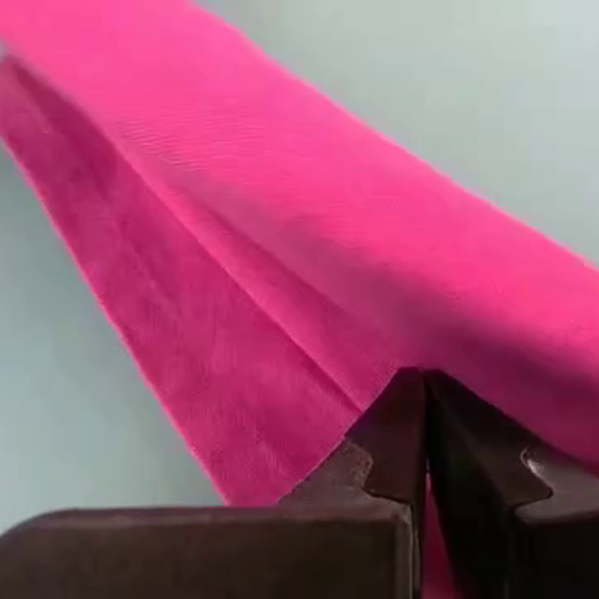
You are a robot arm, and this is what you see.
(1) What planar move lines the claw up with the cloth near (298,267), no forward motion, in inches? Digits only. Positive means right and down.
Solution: [-1.1, -0.8]
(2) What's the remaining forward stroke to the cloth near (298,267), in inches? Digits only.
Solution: 1.0
